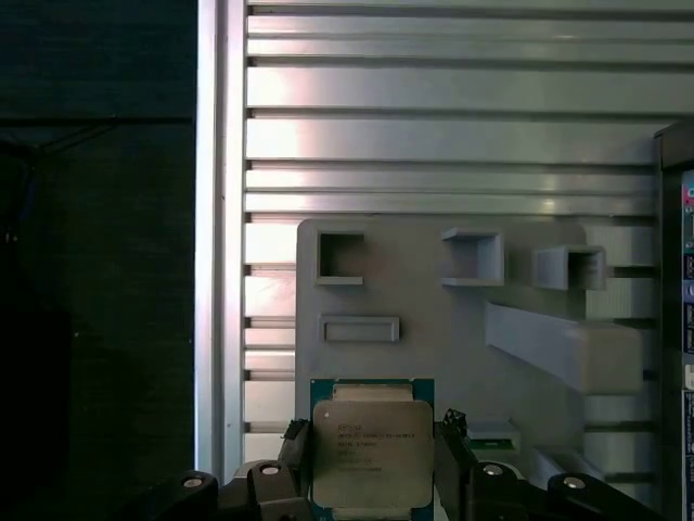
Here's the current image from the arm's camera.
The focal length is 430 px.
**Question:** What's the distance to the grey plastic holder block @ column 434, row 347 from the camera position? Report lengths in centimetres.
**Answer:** 31.9

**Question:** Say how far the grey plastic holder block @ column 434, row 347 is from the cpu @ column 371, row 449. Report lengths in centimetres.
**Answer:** 17.7

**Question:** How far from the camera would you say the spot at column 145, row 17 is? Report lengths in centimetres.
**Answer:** 114.7

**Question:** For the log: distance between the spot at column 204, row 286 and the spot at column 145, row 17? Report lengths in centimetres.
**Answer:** 115.6

